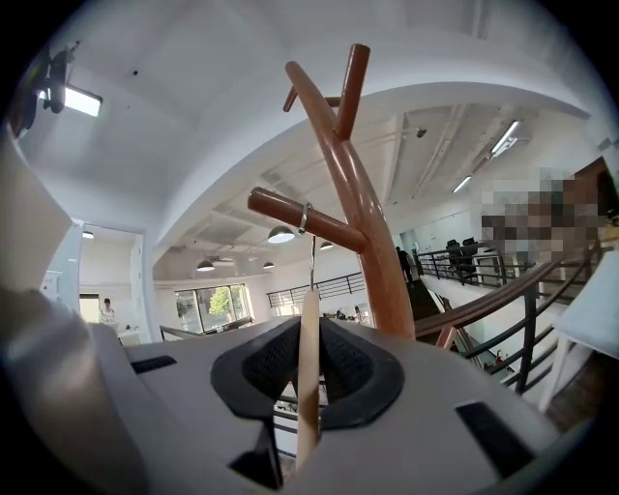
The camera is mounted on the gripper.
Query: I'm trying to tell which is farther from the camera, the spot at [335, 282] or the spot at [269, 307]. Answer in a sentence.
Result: The spot at [269, 307] is deeper.
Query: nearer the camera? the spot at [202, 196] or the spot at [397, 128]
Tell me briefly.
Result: Going with the spot at [202, 196].
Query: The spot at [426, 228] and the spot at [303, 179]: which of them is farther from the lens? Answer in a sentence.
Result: The spot at [426, 228] is further.
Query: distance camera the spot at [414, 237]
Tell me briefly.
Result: About 6.35 metres.
